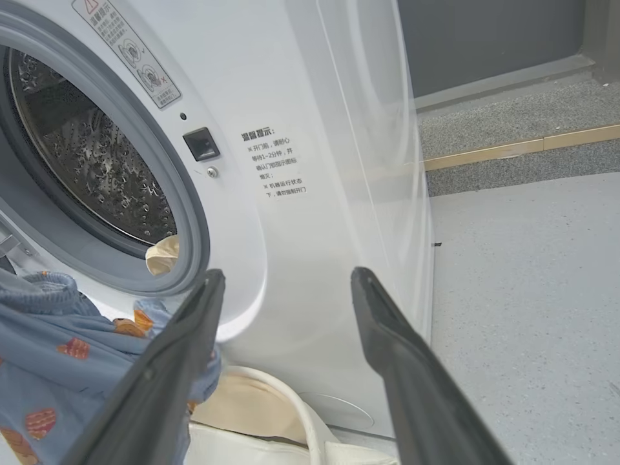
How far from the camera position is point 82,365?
195 millimetres

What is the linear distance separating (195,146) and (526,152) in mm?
826

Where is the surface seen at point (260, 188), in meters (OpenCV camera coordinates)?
(-0.035, -0.031, 0.222)

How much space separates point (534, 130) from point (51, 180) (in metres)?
1.005

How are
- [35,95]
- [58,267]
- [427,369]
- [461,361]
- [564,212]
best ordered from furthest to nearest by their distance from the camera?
[564,212] > [461,361] > [58,267] > [35,95] > [427,369]

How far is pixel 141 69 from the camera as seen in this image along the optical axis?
20.8 centimetres

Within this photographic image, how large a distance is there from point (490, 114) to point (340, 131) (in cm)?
89.3

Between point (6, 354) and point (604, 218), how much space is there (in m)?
0.938

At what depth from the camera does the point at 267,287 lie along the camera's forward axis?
29.3cm

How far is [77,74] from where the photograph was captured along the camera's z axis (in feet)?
0.706

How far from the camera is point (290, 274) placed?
0.272 meters

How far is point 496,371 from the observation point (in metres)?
0.510

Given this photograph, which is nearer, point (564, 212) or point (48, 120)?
point (48, 120)

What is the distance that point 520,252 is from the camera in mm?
674

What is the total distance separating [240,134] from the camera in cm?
19.9

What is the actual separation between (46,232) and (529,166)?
1.000 m

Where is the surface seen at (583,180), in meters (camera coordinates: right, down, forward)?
(0.647, -0.123, 0.773)

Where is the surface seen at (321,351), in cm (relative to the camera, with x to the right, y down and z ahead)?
(1.1, 12.6, 33.9)

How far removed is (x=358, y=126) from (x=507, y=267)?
0.565 meters

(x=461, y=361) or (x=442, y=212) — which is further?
(x=442, y=212)

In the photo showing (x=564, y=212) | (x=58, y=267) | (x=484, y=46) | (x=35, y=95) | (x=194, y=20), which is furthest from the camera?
(x=484, y=46)

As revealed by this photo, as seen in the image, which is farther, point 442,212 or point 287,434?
point 442,212

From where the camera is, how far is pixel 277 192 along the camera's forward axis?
0.219m
